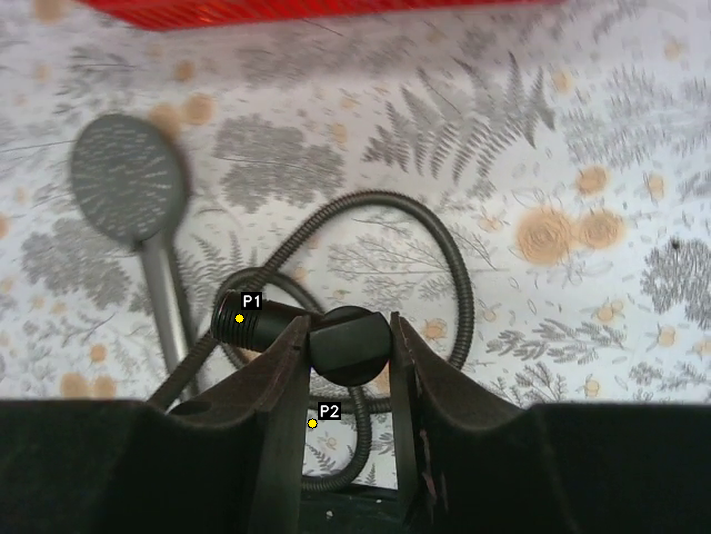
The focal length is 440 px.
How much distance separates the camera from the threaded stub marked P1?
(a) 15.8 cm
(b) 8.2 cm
a
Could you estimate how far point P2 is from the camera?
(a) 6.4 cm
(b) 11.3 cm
a
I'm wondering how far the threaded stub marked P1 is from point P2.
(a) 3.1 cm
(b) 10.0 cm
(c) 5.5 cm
b
